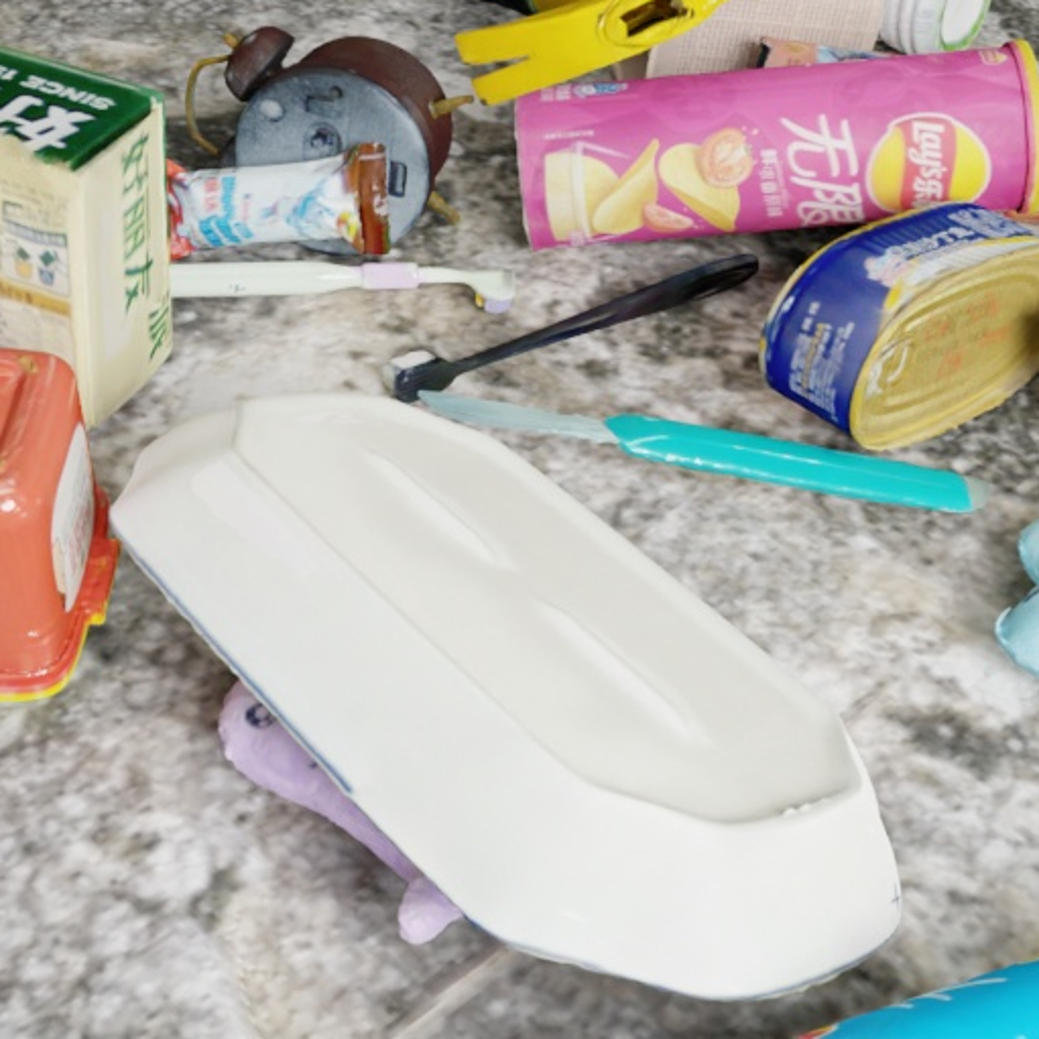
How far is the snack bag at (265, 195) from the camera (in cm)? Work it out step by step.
Edges: (167, 205), (387, 198)
Physical span ~ 8.7 cm
Span in the image = sqrt((387 - 167)**2 + (205 - 198)**2) = 220 px
Focal length ~ 1870 px
Depth = focal length * physical span / span in the image = 1870 * 8.7 / 220 = 73.9 cm
